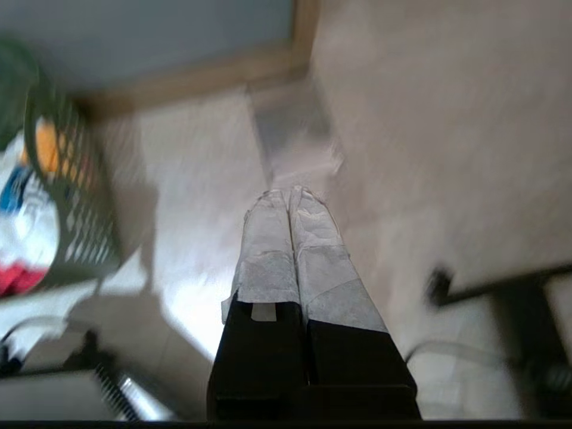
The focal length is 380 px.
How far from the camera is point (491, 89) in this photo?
86.2 centimetres

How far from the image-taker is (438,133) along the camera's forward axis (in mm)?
848

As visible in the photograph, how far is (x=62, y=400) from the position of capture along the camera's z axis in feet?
1.609

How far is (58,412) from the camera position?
0.484m

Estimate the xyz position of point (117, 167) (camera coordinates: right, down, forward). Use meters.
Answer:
(-0.370, -0.104, 0.811)

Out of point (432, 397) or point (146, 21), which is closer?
point (146, 21)

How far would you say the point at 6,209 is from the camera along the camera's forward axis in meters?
0.663

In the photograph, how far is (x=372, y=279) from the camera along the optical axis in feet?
2.666

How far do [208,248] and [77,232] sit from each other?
0.299 meters

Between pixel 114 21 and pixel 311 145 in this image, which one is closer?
pixel 114 21

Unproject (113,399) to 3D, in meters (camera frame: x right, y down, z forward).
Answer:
(-0.235, 0.252, 0.500)

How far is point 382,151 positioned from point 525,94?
0.338 m

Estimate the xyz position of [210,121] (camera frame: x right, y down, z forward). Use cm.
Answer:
(-16.8, -20.6, 82.8)

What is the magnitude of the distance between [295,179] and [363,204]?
0.501 feet

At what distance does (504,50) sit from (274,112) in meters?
0.523

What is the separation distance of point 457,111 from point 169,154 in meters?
0.631

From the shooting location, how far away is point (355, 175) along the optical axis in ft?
2.717

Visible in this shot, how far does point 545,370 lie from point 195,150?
2.537 feet

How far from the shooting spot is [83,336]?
0.768m

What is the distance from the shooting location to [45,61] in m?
0.582
